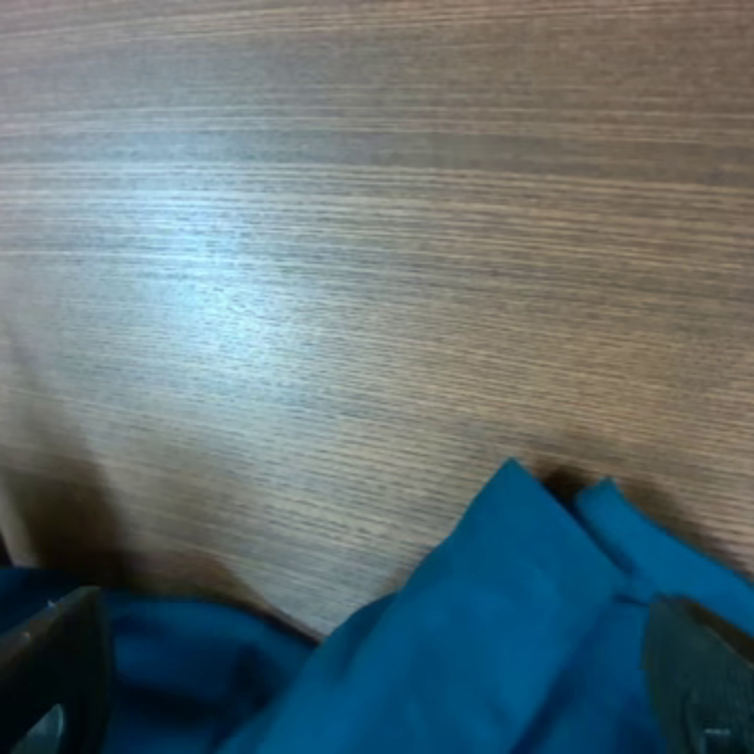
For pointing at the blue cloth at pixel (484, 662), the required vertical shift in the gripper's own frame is down.
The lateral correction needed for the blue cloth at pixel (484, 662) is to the right.
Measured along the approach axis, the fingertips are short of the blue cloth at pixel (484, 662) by 9 centimetres.
